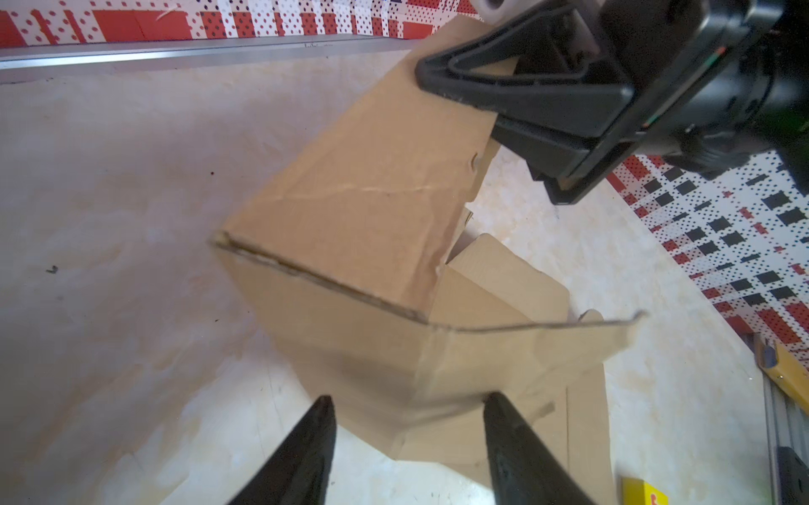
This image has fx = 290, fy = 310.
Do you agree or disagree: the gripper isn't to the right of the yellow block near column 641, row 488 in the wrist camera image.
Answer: agree
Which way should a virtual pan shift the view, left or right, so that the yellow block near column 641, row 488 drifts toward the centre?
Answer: right
